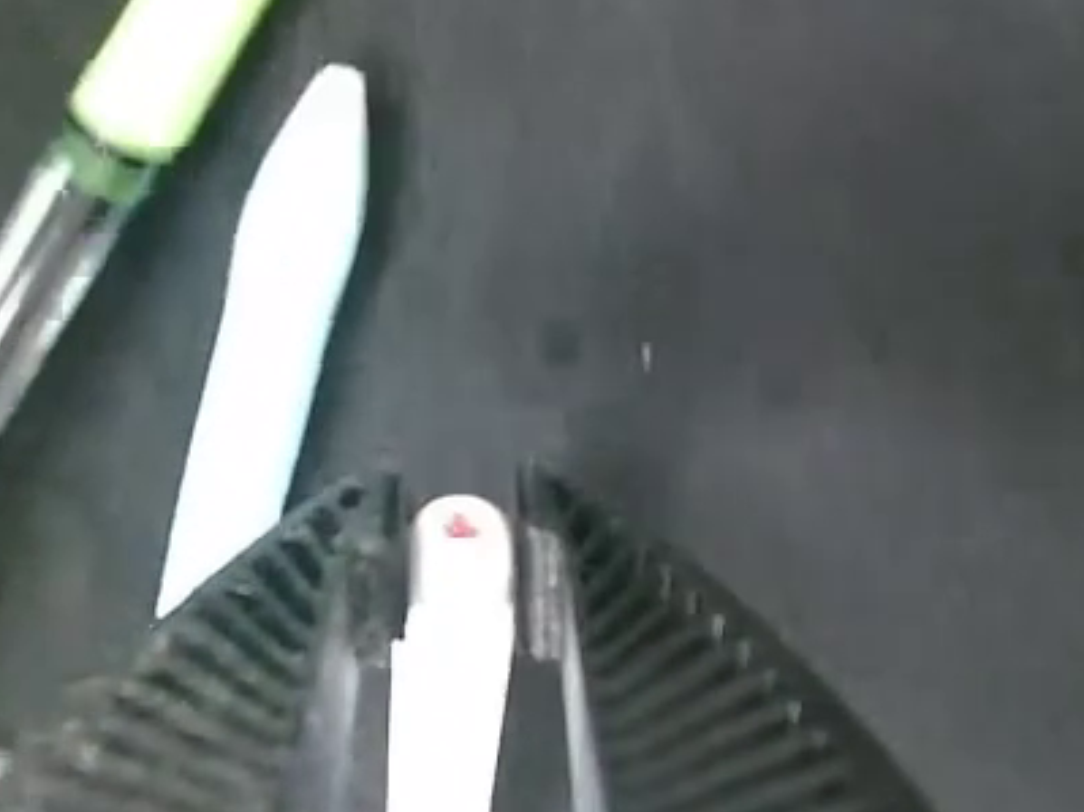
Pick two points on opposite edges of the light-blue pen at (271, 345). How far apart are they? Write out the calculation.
Physical size ≈ 1.2 cm
Endpoints: (218, 330), (323, 360)
Size in pixels = sqrt((323 - 218)^2 + (360 - 330)^2) = 109 px
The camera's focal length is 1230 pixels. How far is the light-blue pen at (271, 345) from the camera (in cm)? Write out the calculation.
Depth = focal length * physical size / size in pixels = 1230 * 1.2 / 109 = 13.5 cm
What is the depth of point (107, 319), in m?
0.141
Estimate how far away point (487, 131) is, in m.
0.127
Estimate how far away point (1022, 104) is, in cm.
12.2
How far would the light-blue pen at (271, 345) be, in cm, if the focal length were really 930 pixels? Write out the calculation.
Depth = focal length * physical size / size in pixels = 930 * 1.2 / 109 = 10.2 cm
